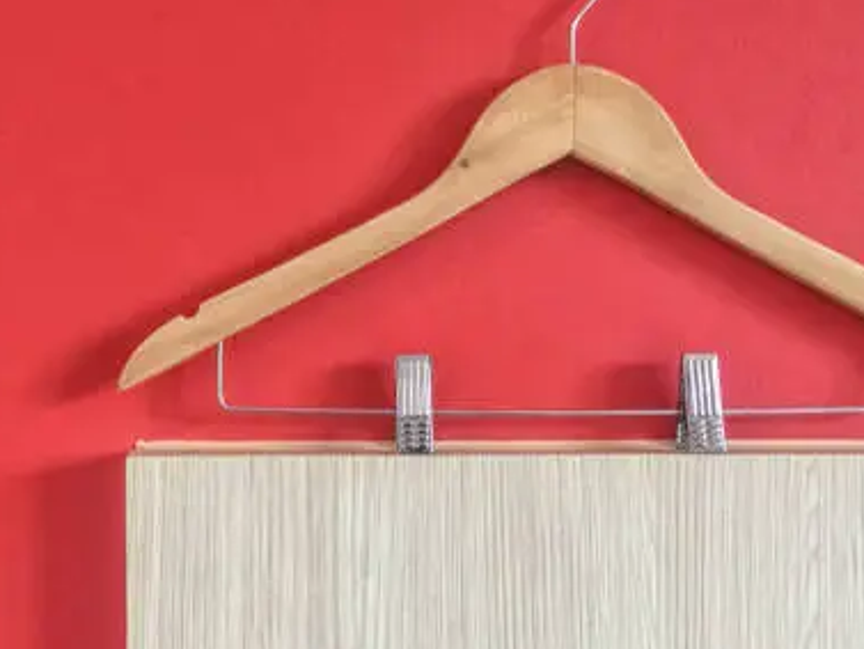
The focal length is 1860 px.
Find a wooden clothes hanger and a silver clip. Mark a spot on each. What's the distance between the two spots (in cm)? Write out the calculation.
Wooden clothes hanger: pixel (622, 154), depth ~ 89.7 cm
Silver clip: pixel (413, 404), depth ~ 89.8 cm
Difference across the image ~ 15.7 cm
Depth difference = 89.8 - 89.7 = 0.1 cm
Distance = sqrt(difference across the image**2 + depth difference**2) = sqrt(15.7**2 + 0.1**2) = 15.7 cm
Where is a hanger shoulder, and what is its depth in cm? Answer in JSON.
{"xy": [796, 255], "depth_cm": 88.8}
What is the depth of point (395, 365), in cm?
92.2
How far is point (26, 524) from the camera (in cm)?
93.7
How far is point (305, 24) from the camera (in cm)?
93.5
